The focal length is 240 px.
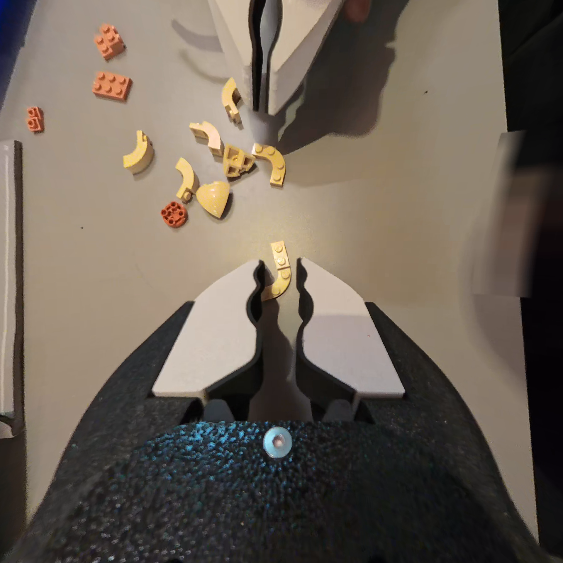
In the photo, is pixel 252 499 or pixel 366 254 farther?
pixel 366 254

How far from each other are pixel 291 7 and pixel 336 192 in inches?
3.27

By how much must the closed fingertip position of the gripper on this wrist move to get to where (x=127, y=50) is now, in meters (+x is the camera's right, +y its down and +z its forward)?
(-0.109, -0.155, 0.026)

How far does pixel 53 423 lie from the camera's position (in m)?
0.148

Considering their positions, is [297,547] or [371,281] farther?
[371,281]

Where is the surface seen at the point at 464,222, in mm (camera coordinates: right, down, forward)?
(111, -35, 143)

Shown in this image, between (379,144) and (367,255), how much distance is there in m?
0.072

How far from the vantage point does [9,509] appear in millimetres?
145

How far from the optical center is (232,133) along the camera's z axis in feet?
0.520

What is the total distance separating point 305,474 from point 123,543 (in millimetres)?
31

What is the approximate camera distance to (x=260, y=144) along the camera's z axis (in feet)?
0.512

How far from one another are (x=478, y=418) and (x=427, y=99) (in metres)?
0.195

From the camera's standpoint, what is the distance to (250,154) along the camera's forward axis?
6.09 inches

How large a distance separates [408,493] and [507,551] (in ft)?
0.049

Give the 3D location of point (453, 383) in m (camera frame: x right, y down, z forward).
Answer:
(0.098, 0.058, 0.135)

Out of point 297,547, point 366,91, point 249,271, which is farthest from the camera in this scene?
point 366,91

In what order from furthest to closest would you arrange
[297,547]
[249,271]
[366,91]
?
[366,91] → [249,271] → [297,547]

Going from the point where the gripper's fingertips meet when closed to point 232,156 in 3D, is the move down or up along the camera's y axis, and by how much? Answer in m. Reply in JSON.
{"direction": "up", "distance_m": 0.070}

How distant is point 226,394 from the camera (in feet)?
0.219

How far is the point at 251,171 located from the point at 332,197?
0.055 meters

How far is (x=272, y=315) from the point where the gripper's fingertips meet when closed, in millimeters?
33

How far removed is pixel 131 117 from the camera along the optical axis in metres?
0.164

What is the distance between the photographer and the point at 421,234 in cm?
14.4

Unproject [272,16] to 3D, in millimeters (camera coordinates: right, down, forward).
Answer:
(-6, -184, 164)

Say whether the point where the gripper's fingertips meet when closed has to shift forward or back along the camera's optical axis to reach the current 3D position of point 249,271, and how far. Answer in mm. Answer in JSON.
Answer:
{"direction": "back", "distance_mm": 31}

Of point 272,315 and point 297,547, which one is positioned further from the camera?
point 272,315

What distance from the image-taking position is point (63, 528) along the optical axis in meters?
0.038
